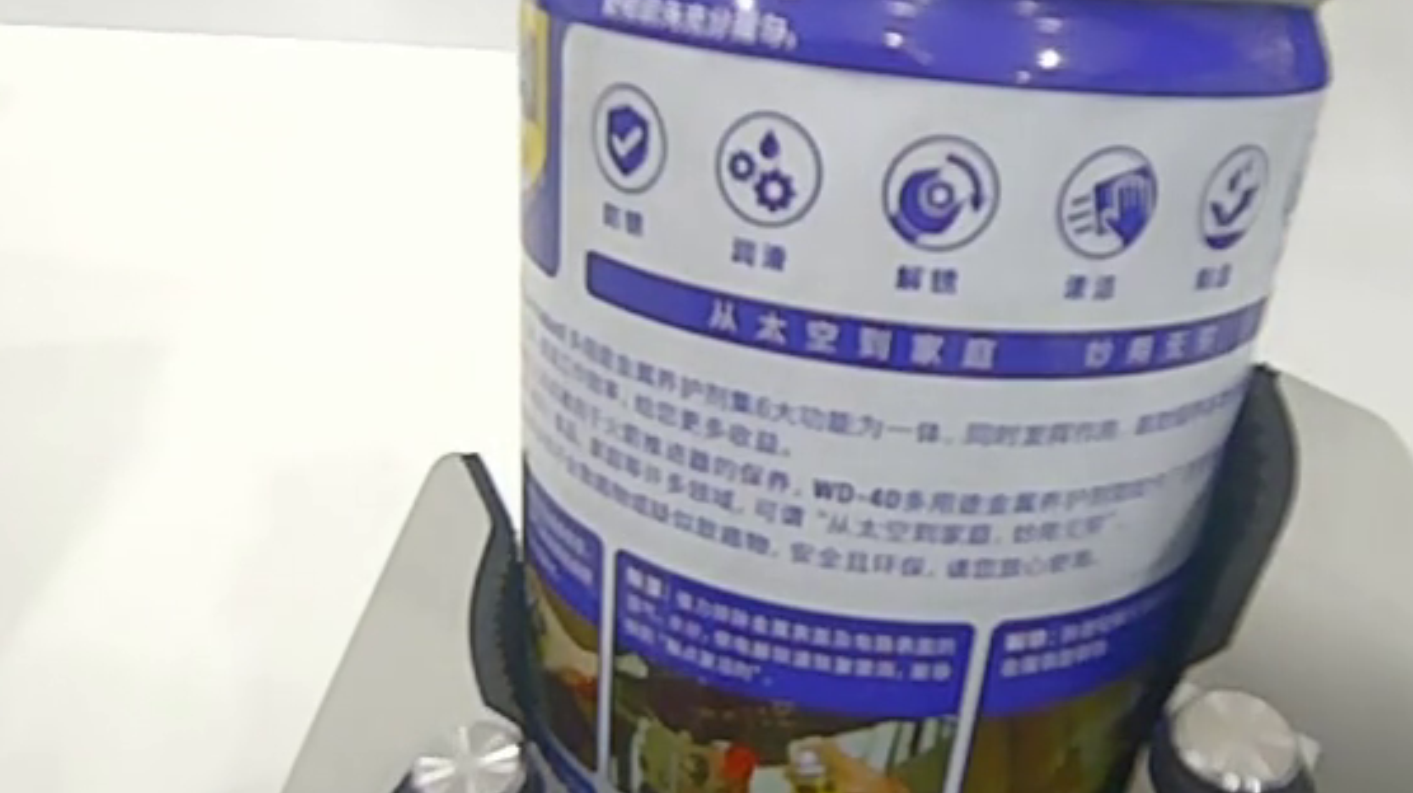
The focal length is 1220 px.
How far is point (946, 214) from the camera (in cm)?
7.2
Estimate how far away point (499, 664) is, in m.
0.098
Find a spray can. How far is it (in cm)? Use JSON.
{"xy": [926, 62], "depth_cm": 6.9}
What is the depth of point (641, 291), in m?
0.080
